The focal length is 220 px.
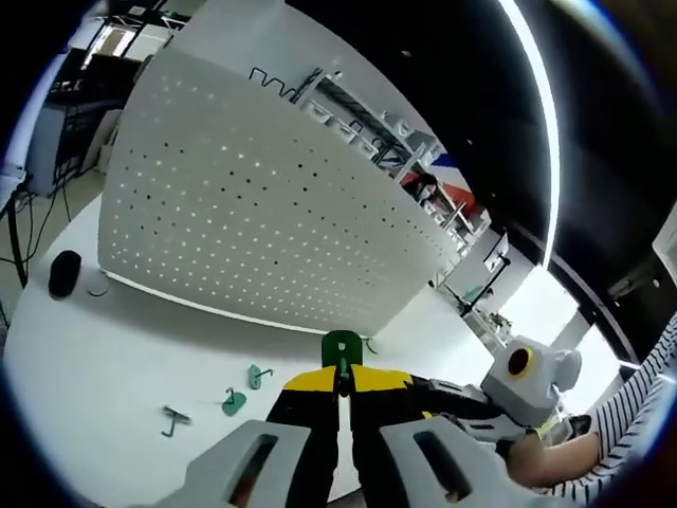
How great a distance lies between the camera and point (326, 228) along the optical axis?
0.358 meters

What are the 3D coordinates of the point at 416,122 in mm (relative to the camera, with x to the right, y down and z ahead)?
(1128, -2079, 2730)

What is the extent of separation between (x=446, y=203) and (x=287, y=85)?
3048 mm

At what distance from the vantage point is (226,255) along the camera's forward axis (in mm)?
319

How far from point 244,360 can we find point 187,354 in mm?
104

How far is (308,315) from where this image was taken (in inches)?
18.72

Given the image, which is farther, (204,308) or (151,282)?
(204,308)

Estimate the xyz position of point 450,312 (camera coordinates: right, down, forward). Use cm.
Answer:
(88.7, 41.1, 162.9)

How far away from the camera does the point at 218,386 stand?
10.46 inches

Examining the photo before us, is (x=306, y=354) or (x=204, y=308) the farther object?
(x=306, y=354)

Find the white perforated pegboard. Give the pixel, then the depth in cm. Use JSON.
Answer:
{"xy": [243, 212], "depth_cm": 29.0}

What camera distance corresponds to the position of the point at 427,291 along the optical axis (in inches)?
68.40

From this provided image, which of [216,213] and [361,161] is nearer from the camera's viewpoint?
[216,213]

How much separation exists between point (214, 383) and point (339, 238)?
0.316 metres

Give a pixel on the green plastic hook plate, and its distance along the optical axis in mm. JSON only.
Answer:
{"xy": [341, 346], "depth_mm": 127}

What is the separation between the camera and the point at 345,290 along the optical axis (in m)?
0.469

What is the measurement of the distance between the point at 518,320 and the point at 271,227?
5689mm

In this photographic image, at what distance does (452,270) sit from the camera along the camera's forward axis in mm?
4744

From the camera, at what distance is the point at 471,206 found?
431.0cm
